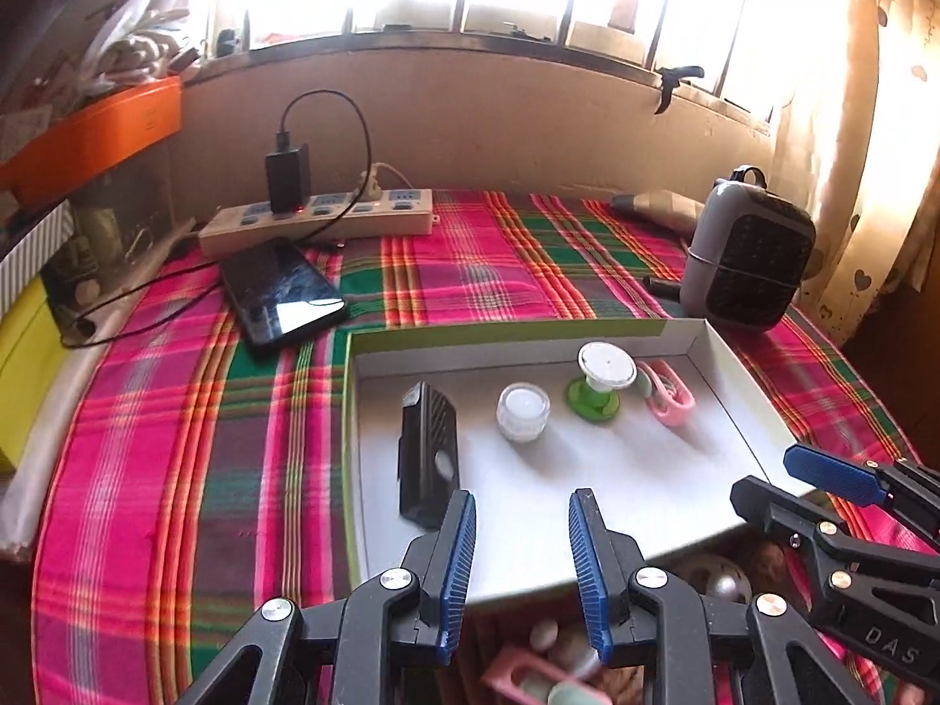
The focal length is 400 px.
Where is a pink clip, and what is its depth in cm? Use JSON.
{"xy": [671, 399], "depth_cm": 22.9}
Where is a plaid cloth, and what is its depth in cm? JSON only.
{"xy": [193, 505], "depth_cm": 15.0}
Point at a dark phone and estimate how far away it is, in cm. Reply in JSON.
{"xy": [280, 296], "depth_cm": 25.4}
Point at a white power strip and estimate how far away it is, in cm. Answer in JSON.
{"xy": [399, 211], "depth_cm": 34.3}
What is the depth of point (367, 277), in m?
0.298
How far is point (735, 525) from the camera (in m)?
0.155
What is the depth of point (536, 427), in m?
0.207
